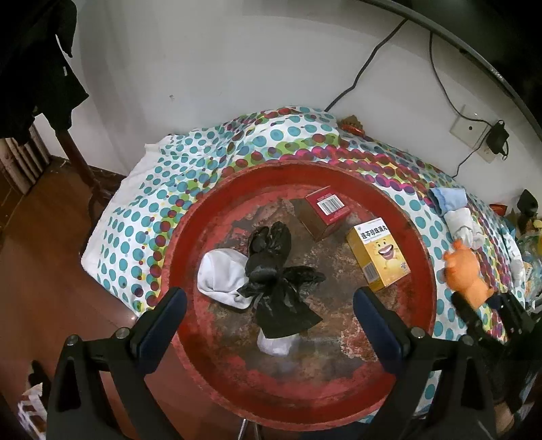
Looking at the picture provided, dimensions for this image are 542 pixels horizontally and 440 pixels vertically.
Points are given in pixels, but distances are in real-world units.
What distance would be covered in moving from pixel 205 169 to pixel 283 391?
0.427 m

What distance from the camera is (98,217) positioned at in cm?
78.1

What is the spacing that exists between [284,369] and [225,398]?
0.242 feet

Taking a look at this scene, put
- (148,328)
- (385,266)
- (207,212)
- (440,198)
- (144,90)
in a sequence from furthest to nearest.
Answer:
1. (144,90)
2. (440,198)
3. (207,212)
4. (385,266)
5. (148,328)

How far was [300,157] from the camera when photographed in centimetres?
34.9

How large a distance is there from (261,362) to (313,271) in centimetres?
11.1

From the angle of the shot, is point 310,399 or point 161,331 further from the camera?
point 310,399

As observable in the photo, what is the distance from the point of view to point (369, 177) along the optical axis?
344 millimetres

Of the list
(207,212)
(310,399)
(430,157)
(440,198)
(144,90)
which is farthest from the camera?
(144,90)

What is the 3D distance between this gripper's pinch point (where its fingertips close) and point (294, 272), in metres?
0.062

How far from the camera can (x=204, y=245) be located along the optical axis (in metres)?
0.250

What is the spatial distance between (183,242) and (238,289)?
0.090 metres

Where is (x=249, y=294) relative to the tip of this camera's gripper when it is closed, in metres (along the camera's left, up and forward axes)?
(0.017, -0.020, 0.040)

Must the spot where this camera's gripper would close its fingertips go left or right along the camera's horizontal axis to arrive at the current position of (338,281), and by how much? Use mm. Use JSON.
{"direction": "right", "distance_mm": 84}

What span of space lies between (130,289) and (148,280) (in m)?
0.044

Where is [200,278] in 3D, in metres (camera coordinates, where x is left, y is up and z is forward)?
(0.064, -0.045, 0.183)

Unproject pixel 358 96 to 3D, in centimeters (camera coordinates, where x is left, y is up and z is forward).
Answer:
(-19.3, 29.0, 35.8)

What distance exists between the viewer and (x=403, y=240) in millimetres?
261

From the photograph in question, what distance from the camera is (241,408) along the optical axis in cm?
13.0

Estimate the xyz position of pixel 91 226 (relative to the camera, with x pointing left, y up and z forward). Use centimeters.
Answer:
(87.5, 1.8, 74.7)

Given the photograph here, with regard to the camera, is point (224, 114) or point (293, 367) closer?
point (293, 367)

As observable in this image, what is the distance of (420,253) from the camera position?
23.2 cm

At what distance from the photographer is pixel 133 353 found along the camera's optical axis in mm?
55

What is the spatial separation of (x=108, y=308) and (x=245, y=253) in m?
1.084

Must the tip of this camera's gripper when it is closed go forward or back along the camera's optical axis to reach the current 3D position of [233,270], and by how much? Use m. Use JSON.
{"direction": "forward", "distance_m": 0.062}

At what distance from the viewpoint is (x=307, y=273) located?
7.36 inches

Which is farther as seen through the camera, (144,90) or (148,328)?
(144,90)
